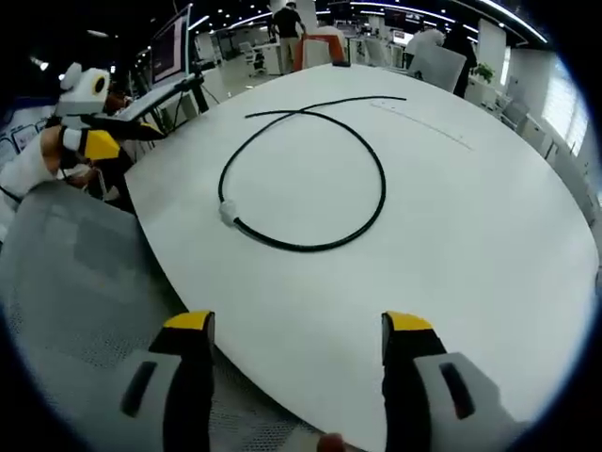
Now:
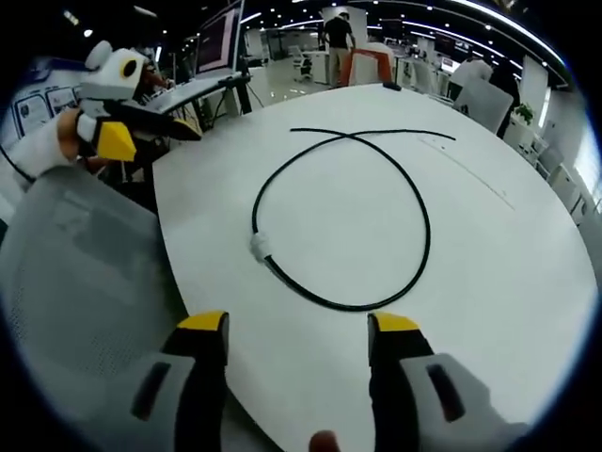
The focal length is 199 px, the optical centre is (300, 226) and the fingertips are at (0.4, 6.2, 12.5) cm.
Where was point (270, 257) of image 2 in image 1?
[238, 219]
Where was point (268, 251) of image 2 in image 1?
[236, 214]
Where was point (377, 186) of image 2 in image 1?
[331, 149]
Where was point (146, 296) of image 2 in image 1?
[141, 294]
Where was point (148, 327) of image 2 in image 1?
[146, 320]
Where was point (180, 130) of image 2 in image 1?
[146, 134]
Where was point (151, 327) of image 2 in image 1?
[149, 319]
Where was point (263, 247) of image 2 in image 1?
[231, 211]
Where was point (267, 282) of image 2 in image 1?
[238, 242]
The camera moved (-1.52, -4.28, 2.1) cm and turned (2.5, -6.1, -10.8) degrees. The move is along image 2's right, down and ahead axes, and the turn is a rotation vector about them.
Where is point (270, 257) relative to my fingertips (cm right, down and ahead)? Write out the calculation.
Match in image 1: (238, 219)
Lens distortion: small
Corrected for the turn = (238, 219) rotated by (-2.5, 6.1, 10.8) degrees = (262, 218)
Disparity in y = 218 − 257 = -39 px
Pixels from centre = 218 − 226 = -8 px
Depth = (focal length × move down − pixels from centre × move ahead) ÷ disparity = (199 × (-4.28) − (-8) × 2.1) ÷ (-39) = (-851.72 − (-16.8)) ÷ (-39) = -834.92 ÷ (-39) = 21.4 cm
Right of the camera = (x − centre x) × depth ÷ focal length = (270 − 300) × 21.4 ÷ 199 = -3.2 cm
Down from the camera = (y − centre y) × depth ÷ focal length = (257 − 226) × 21.4 ÷ 199 = 3.3 cm
Offset = (right, down, depth) − fingertips = (-3.2, 3.3, 21.4) − (0.4, 6.2, 12.5) = (-3.6, -2.9, 8.9) cm
Between the fingers? no
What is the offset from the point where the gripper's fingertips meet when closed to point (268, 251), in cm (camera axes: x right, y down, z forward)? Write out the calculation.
Match in image 1: (236, 214)
Lens distortion: small
Corrected for the turn = (236, 214) rotated by (-2.5, 6.1, 10.8) degrees = (261, 213)
Disparity in y = 213 − 251 = -38 px
Pixels from centre = 213 − 226 = -13 px
Depth = (focal length × move down − pixels from centre × move ahead) ÷ disparity = (199 × (-4.28) − (-13) × 2.1) ÷ (-38) = (-851.72 − (-27.3)) ÷ (-38) = -824.42 ÷ (-38) = 21.7 cm
Right of the camera = (x − centre x) × depth ÷ focal length = (268 − 300) × 21.7 ÷ 199 = -3.5 cm
Down from the camera = (y − centre y) × depth ÷ focal length = (251 − 226) × 21.7 ÷ 199 = 2.7 cm
Offset = (right, down, depth) − fingertips = (-3.5, 2.7, 21.7) − (0.4, 6.2, 12.5) = (-3.9, -3.5, 9.2) cm
Between the fingers? no
